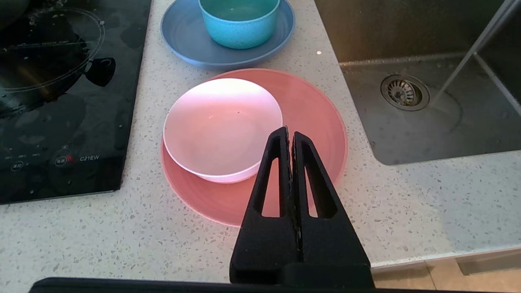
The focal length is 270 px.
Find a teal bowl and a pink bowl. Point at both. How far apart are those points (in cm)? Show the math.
Teal bowl: pixel (252, 21), depth ≈ 35.0 cm
Pink bowl: pixel (223, 119), depth ≈ 30.3 cm
Offset across the image ≈ 13.9 cm
Depth offset = 35.0 - 30.3 = 4.7 cm
Distance = √(offset across the image² + depth offset²) = √(13.9² + 4.7²) = 14.7 cm
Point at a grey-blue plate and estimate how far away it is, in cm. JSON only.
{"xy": [192, 45], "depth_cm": 39.3}
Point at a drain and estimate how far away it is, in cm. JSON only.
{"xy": [406, 94], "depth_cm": 63.3}
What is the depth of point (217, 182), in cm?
26.9
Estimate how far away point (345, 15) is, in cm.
57.9
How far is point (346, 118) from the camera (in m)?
0.34
